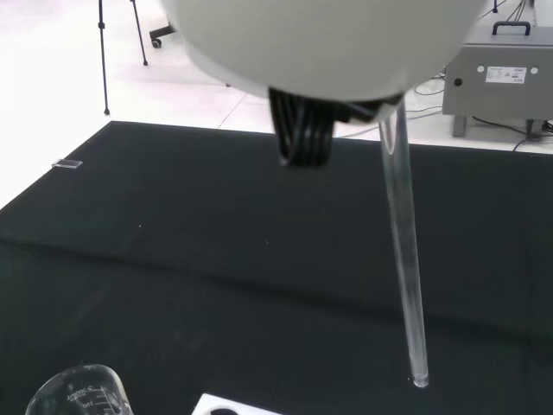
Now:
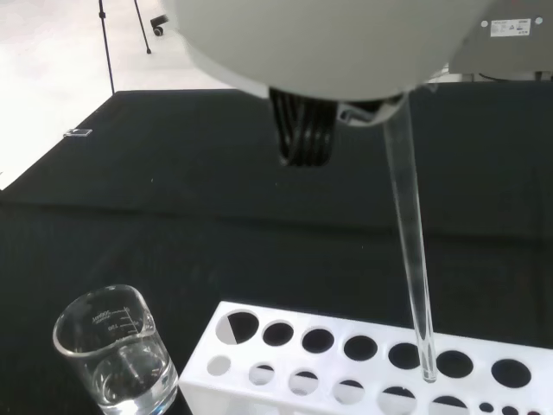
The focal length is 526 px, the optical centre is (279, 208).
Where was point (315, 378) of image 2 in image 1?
out of view
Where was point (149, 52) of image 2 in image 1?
[145, 64]
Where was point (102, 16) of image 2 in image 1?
[101, 27]
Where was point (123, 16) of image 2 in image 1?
[121, 26]
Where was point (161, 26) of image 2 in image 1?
[160, 38]
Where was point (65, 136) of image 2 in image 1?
[53, 166]
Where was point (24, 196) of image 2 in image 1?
[6, 231]
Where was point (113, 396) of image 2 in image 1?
out of view
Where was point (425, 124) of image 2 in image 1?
[421, 188]
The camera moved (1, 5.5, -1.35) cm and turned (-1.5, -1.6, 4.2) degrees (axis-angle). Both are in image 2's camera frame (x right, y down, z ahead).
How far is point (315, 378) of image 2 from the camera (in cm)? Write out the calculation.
Match in image 1: out of view, so can't triangulate
Depth by eye ≈ 41.7 cm
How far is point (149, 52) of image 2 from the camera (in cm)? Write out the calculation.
Match in image 1: (145, 64)
Lens distortion: small
Without the rotation = (145, 64) rotated by (1.5, 1.6, -4.2) degrees = (149, 60)
Disparity in y = 60 - 52 = 8 px, too small to triangulate
Depth by eye ≈ 332.8 cm
